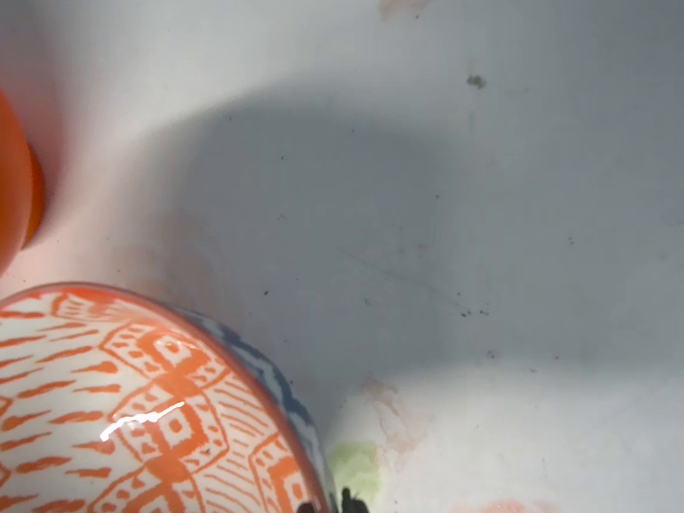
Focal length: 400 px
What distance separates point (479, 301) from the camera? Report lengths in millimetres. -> 129
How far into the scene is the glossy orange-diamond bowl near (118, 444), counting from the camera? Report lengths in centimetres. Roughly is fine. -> 13
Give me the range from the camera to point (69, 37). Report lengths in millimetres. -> 162
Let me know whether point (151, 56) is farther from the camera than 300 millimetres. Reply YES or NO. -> NO
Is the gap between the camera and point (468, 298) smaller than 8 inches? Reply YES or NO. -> YES
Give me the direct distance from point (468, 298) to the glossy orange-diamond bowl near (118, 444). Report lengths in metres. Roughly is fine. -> 0.12
